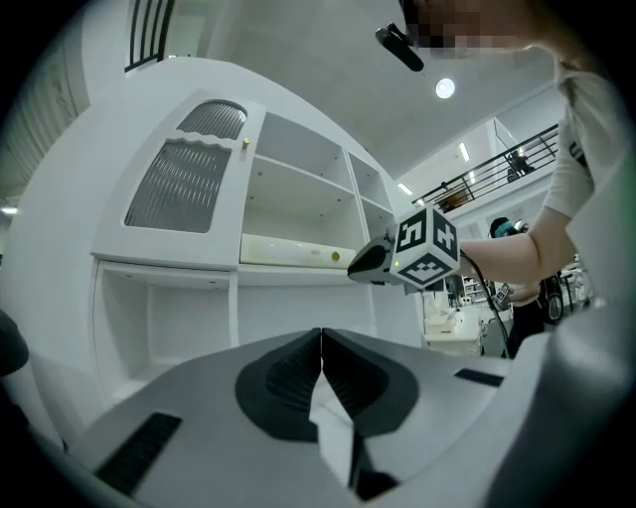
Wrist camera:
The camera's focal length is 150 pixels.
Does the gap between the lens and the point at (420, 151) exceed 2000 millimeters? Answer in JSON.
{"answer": true}
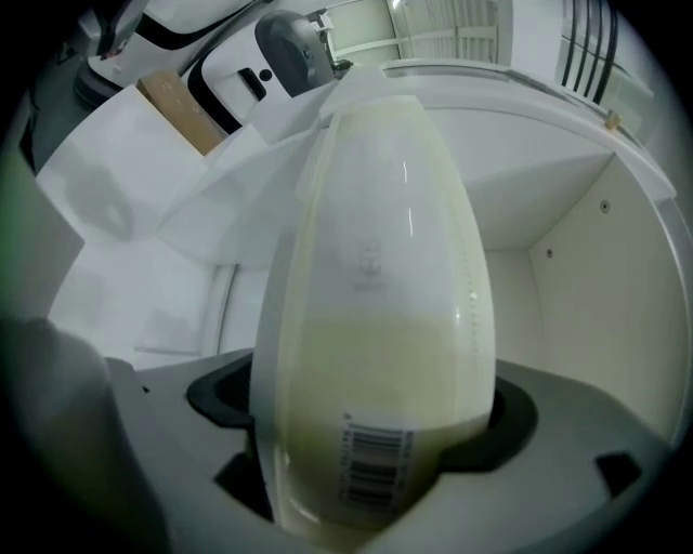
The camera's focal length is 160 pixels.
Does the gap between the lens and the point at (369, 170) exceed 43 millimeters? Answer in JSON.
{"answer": true}
